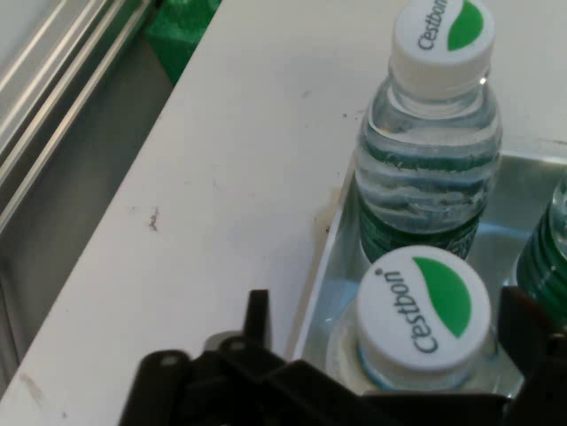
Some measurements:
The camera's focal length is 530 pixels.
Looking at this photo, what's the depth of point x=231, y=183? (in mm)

385 millimetres.

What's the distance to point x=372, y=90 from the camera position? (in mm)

402 millimetres.

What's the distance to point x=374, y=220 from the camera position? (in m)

0.248 metres.

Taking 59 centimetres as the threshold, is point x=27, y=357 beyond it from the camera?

No.

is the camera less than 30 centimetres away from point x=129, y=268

No.

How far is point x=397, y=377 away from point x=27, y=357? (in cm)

29.4 centimetres.

